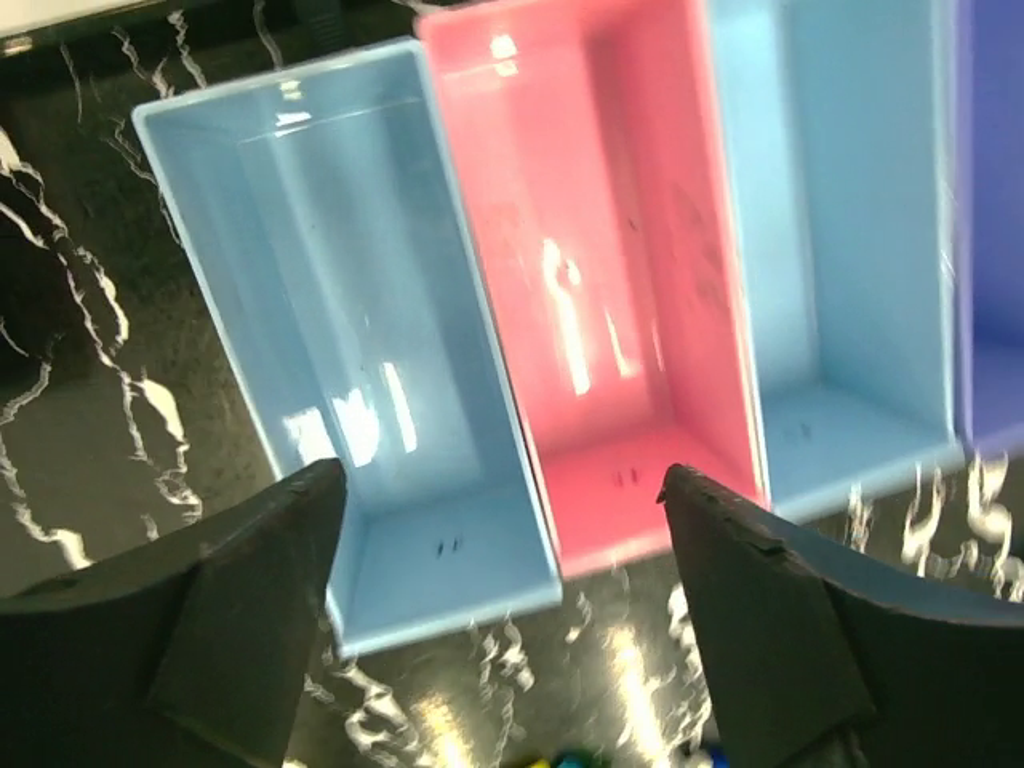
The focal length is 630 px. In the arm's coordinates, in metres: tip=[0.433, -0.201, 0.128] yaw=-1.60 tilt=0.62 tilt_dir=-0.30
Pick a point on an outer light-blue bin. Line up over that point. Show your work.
Outer light-blue bin: at (308, 183)
Spot straight below the gripper: (458, 366)
Error right in the picture: about -0.054 m
Error up in the picture: about 0.069 m
Picture right, in the arm's axes = (cos(yaw), sin(yaw)) = (cos(-1.60), sin(-1.60)) = (-0.029, -1.000)
Picture up, in the arm's axes = (-sin(yaw), cos(yaw)) = (1.000, -0.029)
Move = error right * picture right + error up * picture up = -0.054 * (-0.029, -1.000) + 0.069 * (1.000, -0.029) = (0.071, 0.052) m
New position = tip + move = (0.433, -0.201) + (0.071, 0.052) = (0.504, -0.149) m
Length of the move = sqrt(0.071^2 + 0.052^2) = 0.088 m
Lined up before the move (within 0.02 m)? 0.088 >= 0.02, so no
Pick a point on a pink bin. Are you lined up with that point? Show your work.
Pink bin: at (578, 103)
Spot straight below the gripper: (458, 366)
Error right in the picture: about 0.045 m
Error up in the picture: about 0.099 m
Picture right, in the arm's axes = (cos(yaw), sin(yaw)) = (cos(-1.60), sin(-1.60)) = (-0.029, -1.000)
Picture up, in the arm's axes = (-sin(yaw), cos(yaw)) = (1.000, -0.029)
Move = error right * picture right + error up * picture up = 0.045 * (-0.029, -1.000) + 0.099 * (1.000, -0.029) = (0.098, -0.048) m
New position = tip + move = (0.433, -0.201) + (0.098, -0.048) = (0.531, -0.249) m
Length of the move = sqrt(0.098^2 + (-0.048)^2) = 0.109 m
Lined up (within 0.02 m)? 0.109 >= 0.02, so no
